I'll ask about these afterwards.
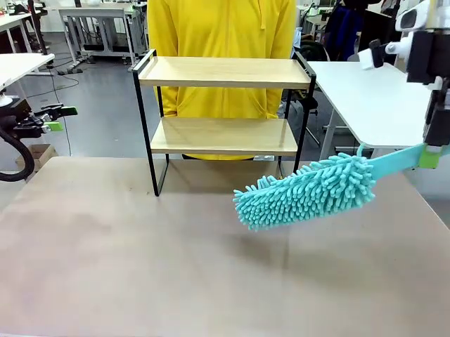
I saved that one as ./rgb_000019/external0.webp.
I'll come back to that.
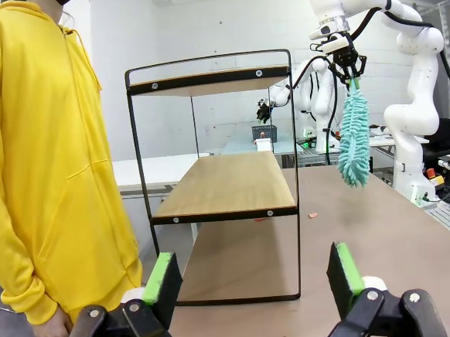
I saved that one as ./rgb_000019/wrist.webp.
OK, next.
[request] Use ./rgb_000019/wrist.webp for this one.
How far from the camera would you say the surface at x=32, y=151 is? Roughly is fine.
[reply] About 39cm.
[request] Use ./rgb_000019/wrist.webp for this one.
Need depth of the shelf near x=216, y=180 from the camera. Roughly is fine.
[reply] About 51cm.
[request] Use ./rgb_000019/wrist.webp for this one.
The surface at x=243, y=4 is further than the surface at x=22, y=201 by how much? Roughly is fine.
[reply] About 295cm.
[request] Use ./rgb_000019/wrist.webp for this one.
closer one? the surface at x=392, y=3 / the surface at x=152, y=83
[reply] The surface at x=152, y=83.
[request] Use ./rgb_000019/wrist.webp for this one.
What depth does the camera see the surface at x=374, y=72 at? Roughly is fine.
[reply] About 343cm.
